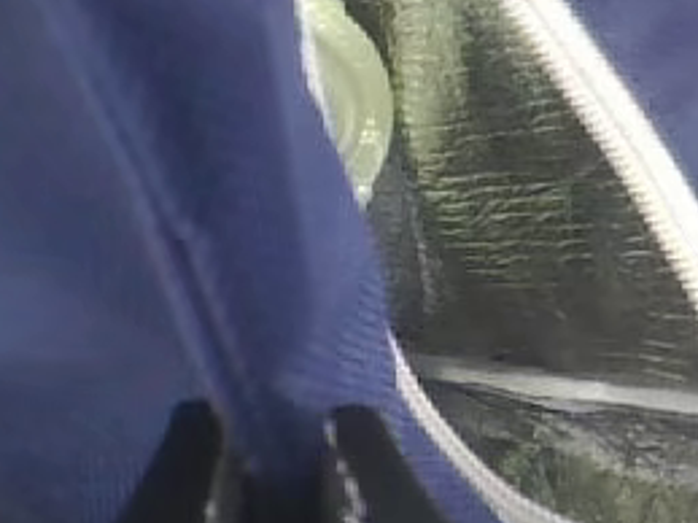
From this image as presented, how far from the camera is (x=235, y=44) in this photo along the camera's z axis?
3.82 inches

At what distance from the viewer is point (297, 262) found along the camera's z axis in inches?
4.01

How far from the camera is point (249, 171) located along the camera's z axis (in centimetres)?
9.9

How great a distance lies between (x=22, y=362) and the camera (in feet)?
0.40

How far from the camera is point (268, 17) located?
9.8cm

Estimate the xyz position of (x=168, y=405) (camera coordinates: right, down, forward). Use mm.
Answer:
(-16, 13, 120)

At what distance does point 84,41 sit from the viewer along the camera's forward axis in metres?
0.09

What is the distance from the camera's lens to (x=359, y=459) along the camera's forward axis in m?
0.11

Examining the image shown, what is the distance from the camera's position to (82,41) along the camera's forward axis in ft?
0.31

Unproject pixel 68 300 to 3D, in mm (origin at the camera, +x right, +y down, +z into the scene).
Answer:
(-25, 3, 116)

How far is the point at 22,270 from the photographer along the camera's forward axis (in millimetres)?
115
